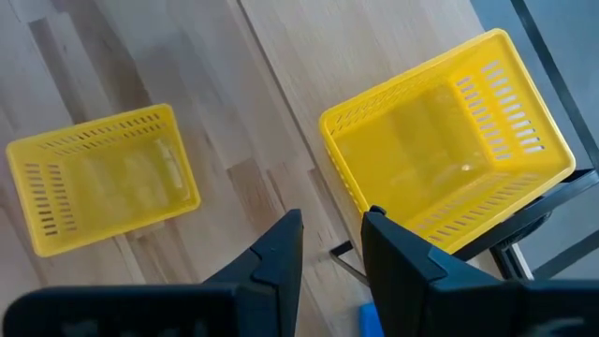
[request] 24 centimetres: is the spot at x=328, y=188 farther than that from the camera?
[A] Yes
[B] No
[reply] A
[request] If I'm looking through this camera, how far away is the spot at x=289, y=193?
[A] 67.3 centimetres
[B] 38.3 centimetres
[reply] B
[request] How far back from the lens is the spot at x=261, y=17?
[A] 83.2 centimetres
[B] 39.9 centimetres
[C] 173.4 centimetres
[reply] B
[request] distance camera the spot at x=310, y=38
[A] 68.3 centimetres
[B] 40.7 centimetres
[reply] B
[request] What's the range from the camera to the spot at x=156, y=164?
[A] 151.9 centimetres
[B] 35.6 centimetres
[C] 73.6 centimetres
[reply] B
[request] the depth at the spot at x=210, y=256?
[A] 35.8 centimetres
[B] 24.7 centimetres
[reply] A
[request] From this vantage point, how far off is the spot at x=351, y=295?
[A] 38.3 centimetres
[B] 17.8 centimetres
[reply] A
